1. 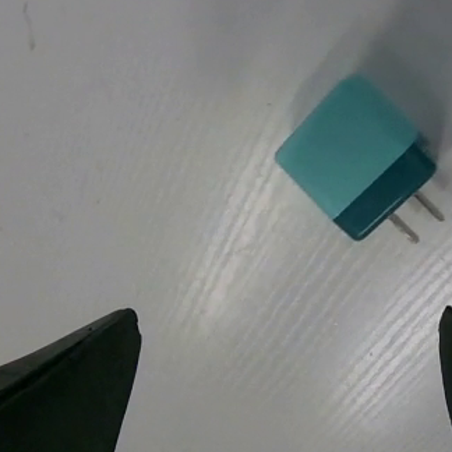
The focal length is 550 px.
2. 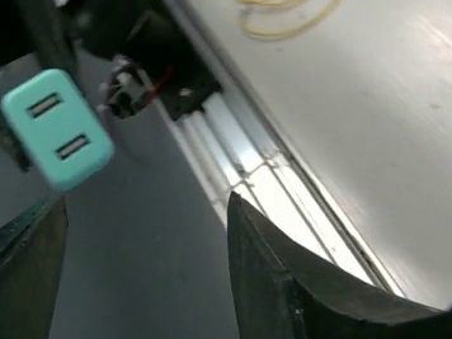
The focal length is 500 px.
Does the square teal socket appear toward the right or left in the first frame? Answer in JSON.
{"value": "right"}
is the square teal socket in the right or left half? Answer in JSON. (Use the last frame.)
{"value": "left"}
